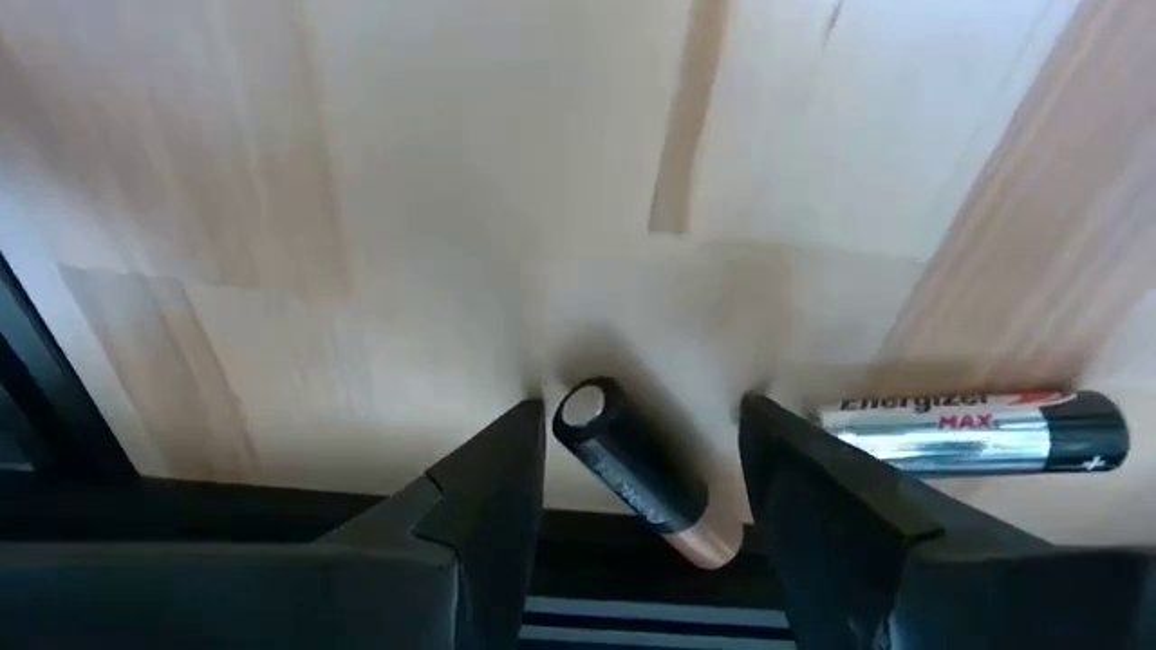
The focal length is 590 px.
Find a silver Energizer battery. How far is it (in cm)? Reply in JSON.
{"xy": [1021, 432], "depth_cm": 9.2}
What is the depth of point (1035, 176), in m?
0.074
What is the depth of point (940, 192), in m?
0.076
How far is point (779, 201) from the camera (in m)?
0.077
